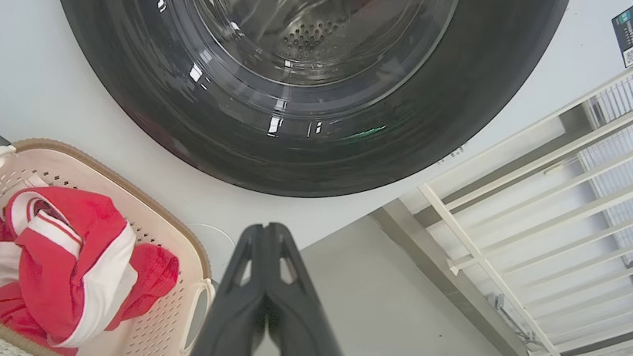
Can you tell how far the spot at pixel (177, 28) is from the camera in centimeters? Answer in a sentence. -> The spot at pixel (177, 28) sits 40.4 cm from the camera.
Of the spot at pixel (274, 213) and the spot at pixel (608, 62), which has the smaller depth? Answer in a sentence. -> Looking at the spot at pixel (274, 213) and the spot at pixel (608, 62), the camera sits closer to the spot at pixel (608, 62).
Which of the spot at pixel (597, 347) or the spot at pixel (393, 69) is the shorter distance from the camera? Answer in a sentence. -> Looking at the spot at pixel (597, 347) and the spot at pixel (393, 69), the camera sits closer to the spot at pixel (393, 69).
